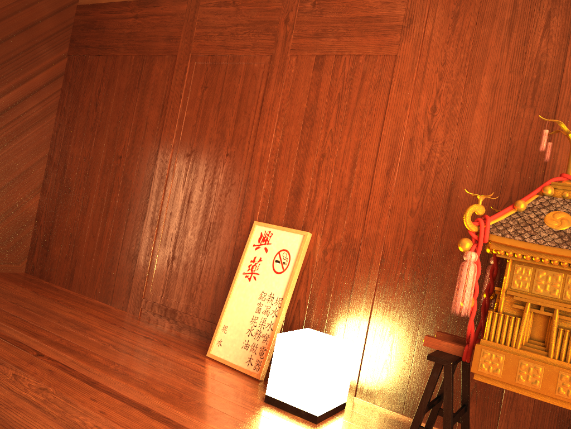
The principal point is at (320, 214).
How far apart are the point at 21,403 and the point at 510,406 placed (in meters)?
1.96

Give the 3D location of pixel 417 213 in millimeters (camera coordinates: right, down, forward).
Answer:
(487, -7, 2450)

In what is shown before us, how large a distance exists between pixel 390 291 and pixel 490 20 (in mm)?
1403

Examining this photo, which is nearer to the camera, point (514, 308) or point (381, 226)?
point (514, 308)

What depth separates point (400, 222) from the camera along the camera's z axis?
8.17 ft

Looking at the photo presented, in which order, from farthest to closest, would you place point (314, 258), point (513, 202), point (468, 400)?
point (314, 258), point (513, 202), point (468, 400)

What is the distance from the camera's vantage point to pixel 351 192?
104 inches

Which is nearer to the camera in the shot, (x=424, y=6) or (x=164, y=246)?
(x=424, y=6)

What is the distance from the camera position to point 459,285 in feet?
5.72

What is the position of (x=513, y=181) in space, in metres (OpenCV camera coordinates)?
(0.88, -0.15, 2.25)

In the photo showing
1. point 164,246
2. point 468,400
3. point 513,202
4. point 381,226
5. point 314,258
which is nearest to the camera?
point 468,400

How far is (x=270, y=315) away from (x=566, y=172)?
1.58m

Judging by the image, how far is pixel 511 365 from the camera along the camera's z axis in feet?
5.62

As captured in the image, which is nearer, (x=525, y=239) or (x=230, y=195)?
(x=525, y=239)

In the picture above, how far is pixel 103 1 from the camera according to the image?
3.85 m

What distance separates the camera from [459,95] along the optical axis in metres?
2.41

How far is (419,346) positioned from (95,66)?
320cm

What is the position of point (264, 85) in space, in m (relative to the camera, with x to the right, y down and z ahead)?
(-0.34, -0.78, 3.00)

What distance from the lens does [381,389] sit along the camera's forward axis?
2445mm

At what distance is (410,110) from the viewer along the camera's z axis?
2.53m

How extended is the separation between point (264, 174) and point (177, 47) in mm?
1211

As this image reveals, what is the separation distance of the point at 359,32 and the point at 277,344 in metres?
1.71

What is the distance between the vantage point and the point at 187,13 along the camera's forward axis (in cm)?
338
